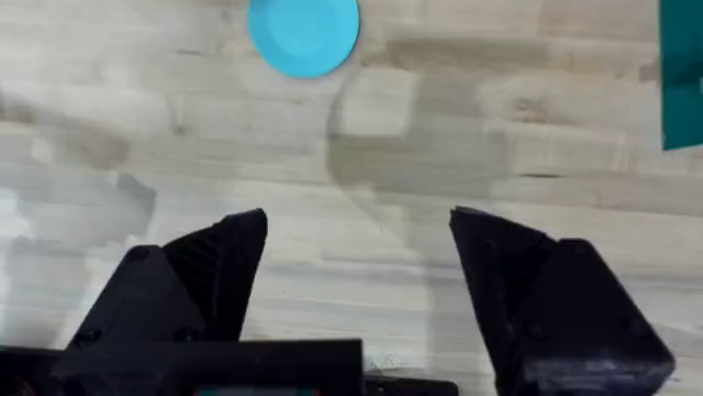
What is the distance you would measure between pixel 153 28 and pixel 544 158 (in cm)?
44.5

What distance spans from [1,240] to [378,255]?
1.481ft

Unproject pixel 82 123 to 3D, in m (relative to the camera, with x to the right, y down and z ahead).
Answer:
(-0.305, -0.077, 0.448)

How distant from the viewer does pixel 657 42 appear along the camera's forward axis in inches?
16.42

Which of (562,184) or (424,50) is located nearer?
(424,50)

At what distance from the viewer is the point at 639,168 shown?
0.45 metres

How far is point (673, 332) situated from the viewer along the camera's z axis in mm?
491

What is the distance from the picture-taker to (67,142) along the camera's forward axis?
0.45 meters

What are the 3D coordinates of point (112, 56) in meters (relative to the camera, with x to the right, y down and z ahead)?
(-0.262, -0.146, 0.431)

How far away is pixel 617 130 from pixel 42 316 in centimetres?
71.8

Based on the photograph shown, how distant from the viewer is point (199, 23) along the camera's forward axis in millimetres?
422

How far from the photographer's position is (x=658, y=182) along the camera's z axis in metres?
0.45

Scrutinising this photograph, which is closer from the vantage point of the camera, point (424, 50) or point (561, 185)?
point (424, 50)

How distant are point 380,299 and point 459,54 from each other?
295 mm

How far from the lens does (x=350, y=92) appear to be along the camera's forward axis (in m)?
0.43

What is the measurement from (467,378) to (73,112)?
565 millimetres

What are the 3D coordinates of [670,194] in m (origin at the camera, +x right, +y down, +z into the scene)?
(0.354, 0.002, 0.452)

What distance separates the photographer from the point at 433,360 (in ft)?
1.66

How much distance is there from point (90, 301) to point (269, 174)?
0.927 ft

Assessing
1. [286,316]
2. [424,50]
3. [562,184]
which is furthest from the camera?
[286,316]

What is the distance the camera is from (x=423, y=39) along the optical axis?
1.382 ft

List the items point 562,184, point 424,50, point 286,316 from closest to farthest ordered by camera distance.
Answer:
point 424,50 → point 562,184 → point 286,316

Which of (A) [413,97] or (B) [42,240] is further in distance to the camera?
(B) [42,240]
